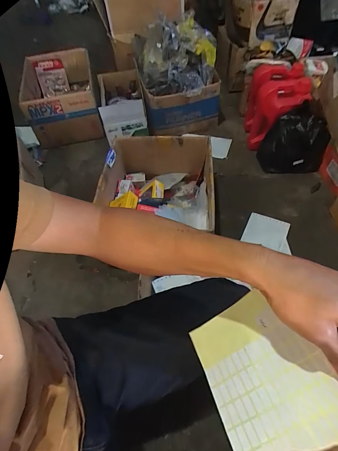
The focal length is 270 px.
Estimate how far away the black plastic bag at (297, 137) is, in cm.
105.9
